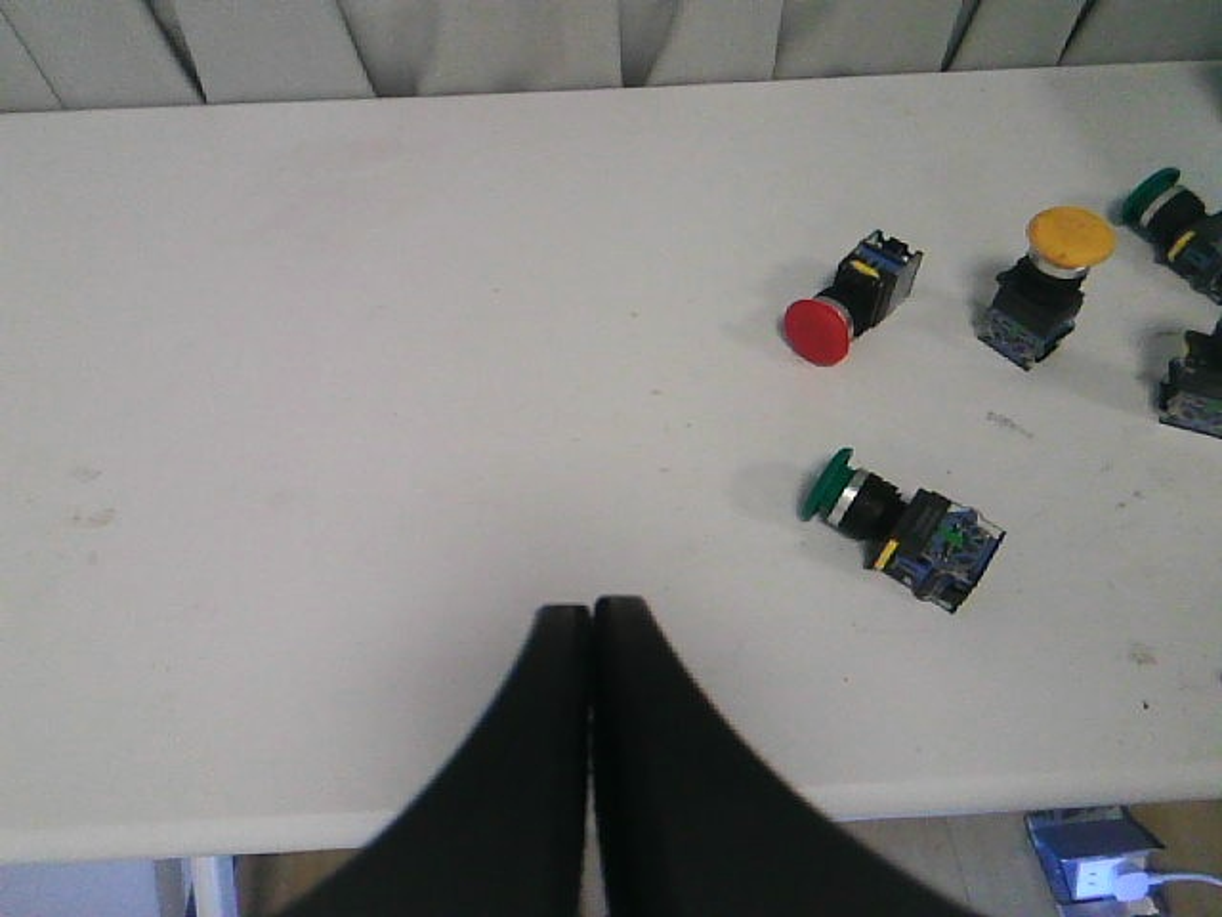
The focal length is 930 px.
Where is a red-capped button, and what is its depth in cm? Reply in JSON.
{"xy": [816, 323], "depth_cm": 48.1}
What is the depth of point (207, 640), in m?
0.409
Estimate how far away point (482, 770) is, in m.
0.076
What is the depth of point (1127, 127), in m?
0.617
